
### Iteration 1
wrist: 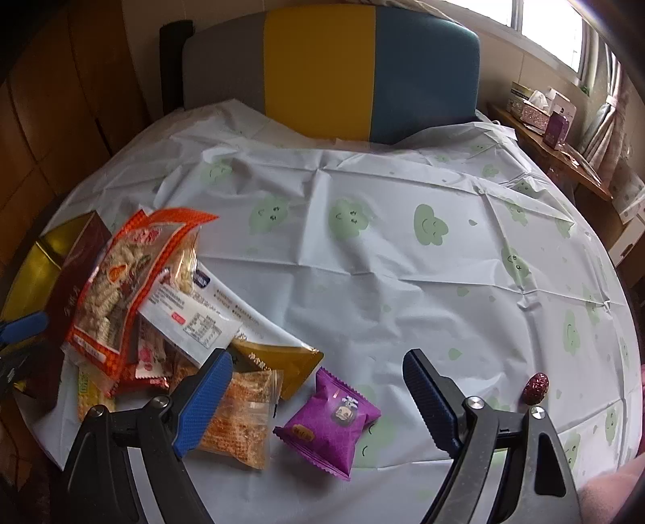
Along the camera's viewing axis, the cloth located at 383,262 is 23 centimeters out.
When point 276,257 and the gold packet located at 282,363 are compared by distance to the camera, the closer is the gold packet located at 282,363.
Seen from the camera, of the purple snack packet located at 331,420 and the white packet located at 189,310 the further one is the white packet.
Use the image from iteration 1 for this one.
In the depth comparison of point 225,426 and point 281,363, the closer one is point 225,426.
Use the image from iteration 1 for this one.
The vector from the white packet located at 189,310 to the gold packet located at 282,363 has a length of 8 centimeters.

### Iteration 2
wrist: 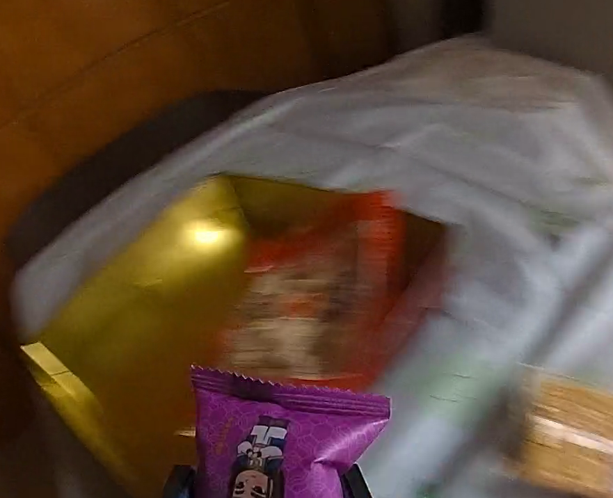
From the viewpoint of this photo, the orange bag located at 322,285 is 29 centimeters away.
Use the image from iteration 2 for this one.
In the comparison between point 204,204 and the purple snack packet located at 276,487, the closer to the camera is the purple snack packet located at 276,487.
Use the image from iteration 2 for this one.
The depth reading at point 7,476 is 81 centimeters.

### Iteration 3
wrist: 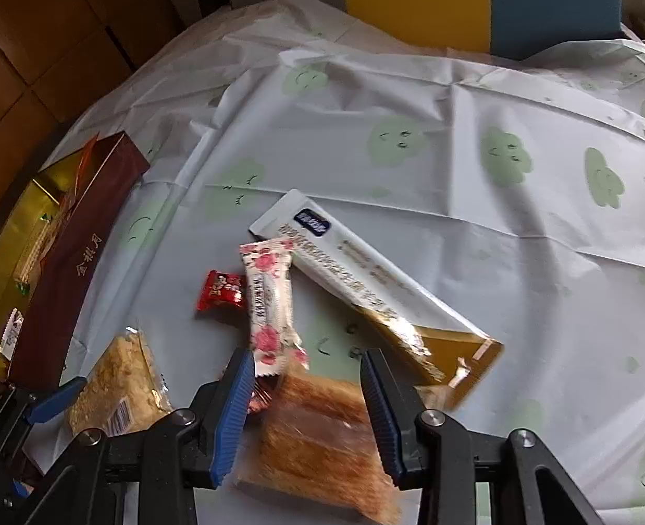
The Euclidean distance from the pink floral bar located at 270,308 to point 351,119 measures 18 centimeters.

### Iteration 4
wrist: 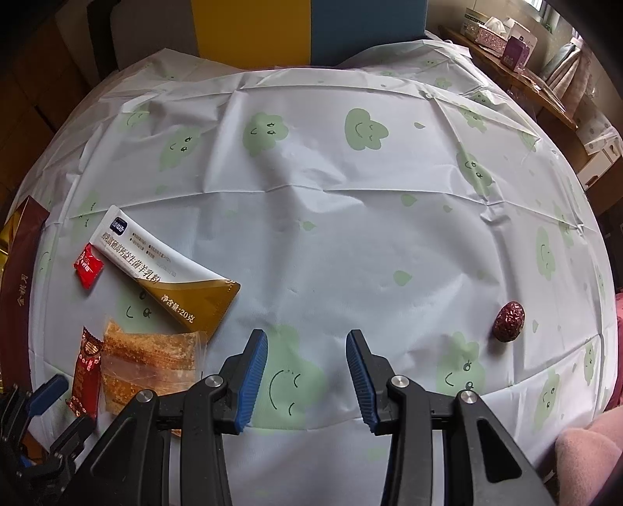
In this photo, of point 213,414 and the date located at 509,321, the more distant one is the date located at 509,321.
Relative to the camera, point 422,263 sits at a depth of 15 centimeters.
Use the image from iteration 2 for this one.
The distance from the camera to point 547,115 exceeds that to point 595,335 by 23 centimeters.
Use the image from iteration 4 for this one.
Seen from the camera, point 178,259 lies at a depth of 14 centimeters.
